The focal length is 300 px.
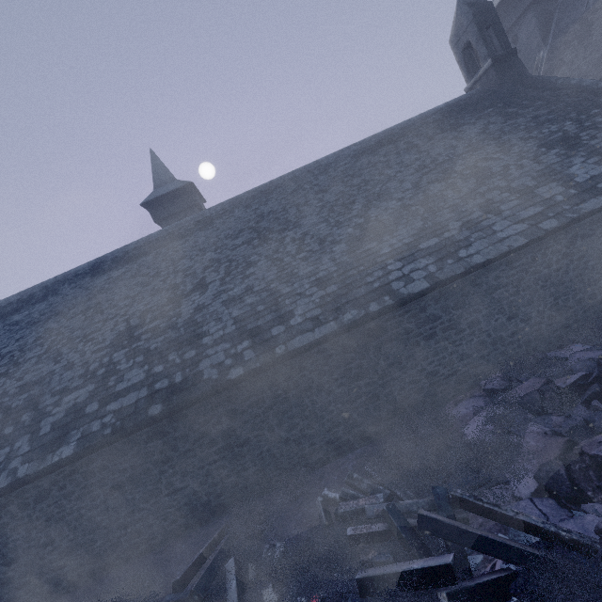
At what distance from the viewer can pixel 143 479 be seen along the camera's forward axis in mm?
7031

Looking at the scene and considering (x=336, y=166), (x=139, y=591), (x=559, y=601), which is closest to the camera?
(x=559, y=601)

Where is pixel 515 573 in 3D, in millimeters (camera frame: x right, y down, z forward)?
(2438, 3089, 3414)

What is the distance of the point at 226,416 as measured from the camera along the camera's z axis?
7133mm

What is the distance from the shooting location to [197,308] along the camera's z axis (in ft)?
29.6

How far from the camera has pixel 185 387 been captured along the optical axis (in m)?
7.18

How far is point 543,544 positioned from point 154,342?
8711mm

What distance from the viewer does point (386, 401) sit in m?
7.36

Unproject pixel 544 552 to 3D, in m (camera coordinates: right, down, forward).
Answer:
(2.71, 2.80, 3.35)

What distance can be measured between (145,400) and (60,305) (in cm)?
761

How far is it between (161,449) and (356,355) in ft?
16.7

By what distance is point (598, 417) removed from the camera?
454 cm

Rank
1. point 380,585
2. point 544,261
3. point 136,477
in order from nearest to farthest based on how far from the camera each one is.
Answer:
point 380,585, point 136,477, point 544,261

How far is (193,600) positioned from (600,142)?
48.7 ft

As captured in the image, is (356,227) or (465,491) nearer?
(465,491)

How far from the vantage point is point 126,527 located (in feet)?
23.0

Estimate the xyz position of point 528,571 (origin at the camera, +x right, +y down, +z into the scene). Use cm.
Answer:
(256, 305, 339)

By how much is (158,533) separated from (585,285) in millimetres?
12094

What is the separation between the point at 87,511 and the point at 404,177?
13187 mm

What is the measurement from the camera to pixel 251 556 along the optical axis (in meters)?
5.01

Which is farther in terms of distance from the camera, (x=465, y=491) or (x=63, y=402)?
(x=63, y=402)

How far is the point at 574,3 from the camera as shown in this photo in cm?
1691

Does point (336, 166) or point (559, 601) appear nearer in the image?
point (559, 601)
